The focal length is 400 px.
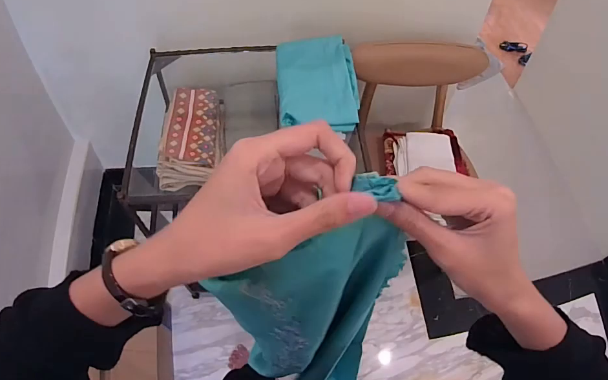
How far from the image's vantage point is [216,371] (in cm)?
138.8

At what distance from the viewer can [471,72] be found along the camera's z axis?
1.146m

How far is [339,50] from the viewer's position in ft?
3.385

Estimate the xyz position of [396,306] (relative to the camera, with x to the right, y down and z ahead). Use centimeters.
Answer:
(37.2, 48.6, 155.8)

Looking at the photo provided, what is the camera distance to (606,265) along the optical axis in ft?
5.456

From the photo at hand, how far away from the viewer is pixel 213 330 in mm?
1515

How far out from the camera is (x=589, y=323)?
1.482 meters

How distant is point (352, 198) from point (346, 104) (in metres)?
0.761

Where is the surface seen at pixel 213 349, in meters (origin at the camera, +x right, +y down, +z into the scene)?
(-0.353, 0.633, 1.454)

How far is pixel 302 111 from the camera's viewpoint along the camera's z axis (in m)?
0.913

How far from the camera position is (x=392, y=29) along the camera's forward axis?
1.038 meters

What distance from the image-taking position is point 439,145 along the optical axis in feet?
3.974

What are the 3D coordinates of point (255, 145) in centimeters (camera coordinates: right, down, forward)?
(-2.7, -2.4, 21.6)

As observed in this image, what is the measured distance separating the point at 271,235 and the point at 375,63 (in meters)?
0.985
